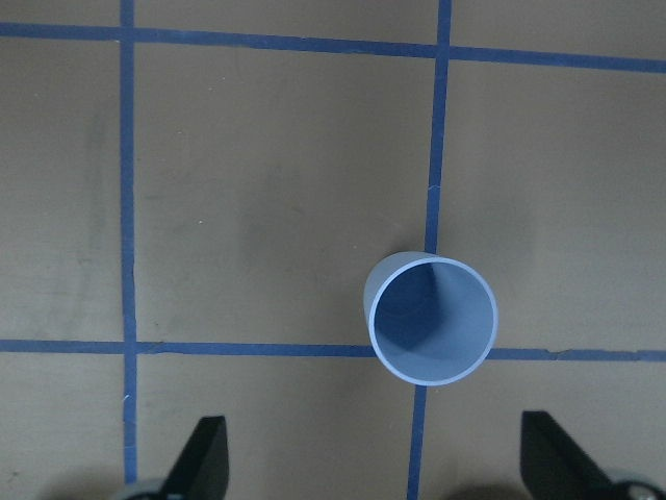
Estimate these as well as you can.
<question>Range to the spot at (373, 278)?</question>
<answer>Roughly 35.1 cm.</answer>
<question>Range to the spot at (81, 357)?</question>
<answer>Roughly 38.2 cm.</answer>
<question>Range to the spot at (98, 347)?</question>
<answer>Roughly 38.2 cm.</answer>
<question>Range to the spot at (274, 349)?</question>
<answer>Roughly 39.1 cm.</answer>
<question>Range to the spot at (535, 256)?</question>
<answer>Roughly 39.5 cm.</answer>
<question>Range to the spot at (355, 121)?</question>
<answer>Roughly 37.1 cm.</answer>
